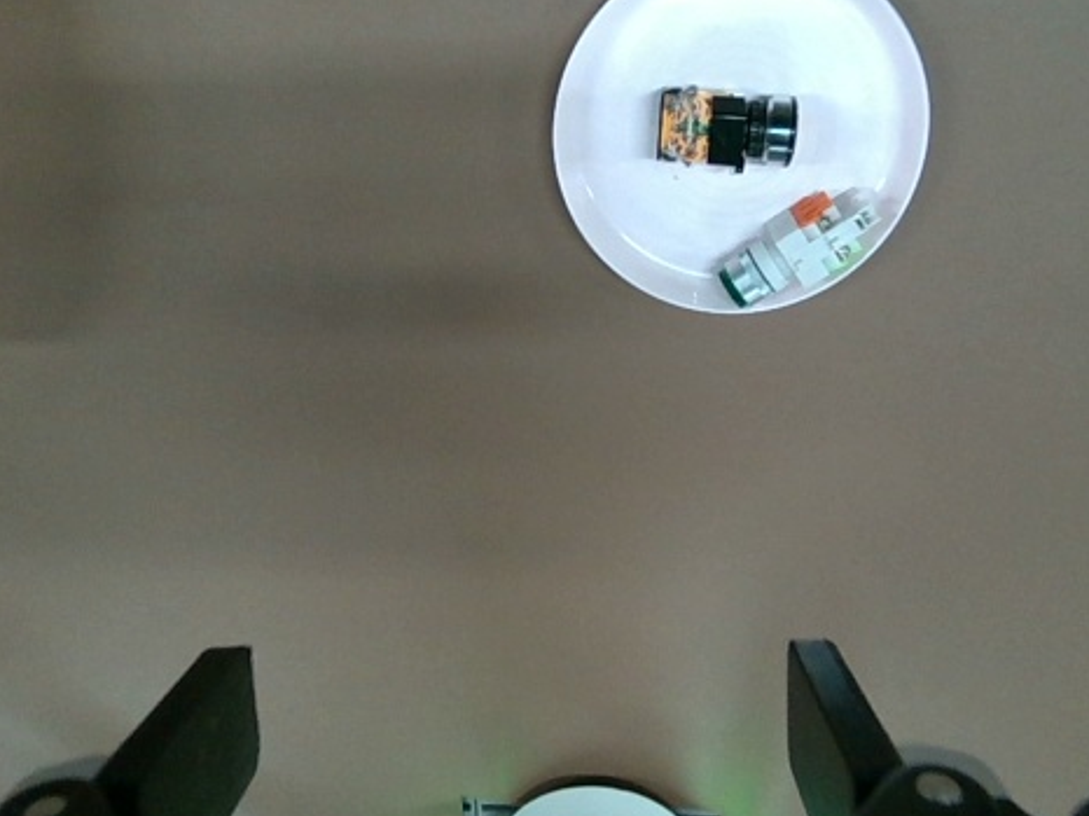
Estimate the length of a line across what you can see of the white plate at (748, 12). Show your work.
Real size ≈ 18.4 cm
Edge pixels: (555, 126), (926, 126)
Apparent size = 926 − 555 = 371 px
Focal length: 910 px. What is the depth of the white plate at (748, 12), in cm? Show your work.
Distance = focal length × real size ÷ apparent size = 910 × 18.4 ÷ 371 = 45.1 cm
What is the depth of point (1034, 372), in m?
0.503
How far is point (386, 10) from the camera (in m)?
0.449
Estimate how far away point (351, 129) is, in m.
0.473
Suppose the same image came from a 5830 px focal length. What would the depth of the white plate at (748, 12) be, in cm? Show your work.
Distance = focal length × real size ÷ apparent size = 5830 × 18.4 ÷ 371 = 289.1 cm
